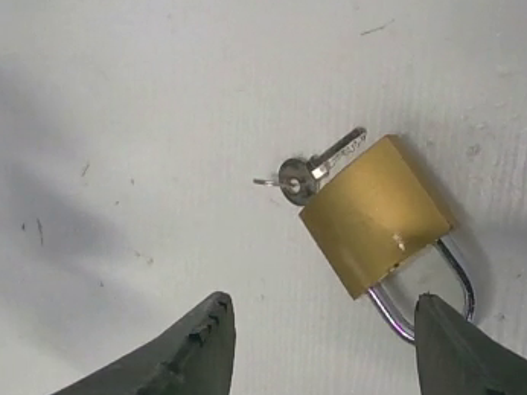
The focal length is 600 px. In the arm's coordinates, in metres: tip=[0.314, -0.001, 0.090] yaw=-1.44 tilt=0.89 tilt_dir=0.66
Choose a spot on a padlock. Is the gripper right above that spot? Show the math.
Padlock: at (381, 212)
Going straight down, the gripper lands at: (436, 260)
Gap right in the picture: about -0.013 m
Gap up in the picture: about 0.019 m
Picture right, in the arm's axes = (cos(yaw), sin(yaw)) = (cos(-1.44), sin(-1.44)) = (0.130, -0.991)
Picture up, in the arm's axes = (-sin(yaw), cos(yaw)) = (0.991, 0.130)
Move = gap right * picture right + gap up * picture up = -0.013 * (0.130, -0.991) + 0.019 * (0.991, 0.130) = (0.017, 0.015) m
Goal = tip + move = (0.314, -0.001) + (0.017, 0.015) = (0.331, 0.014) m
Length of the move = sqrt(0.017^2 + 0.015^2) = 0.023 m
Lined up (within 0.02 m)? 0.023 >= 0.02, so no
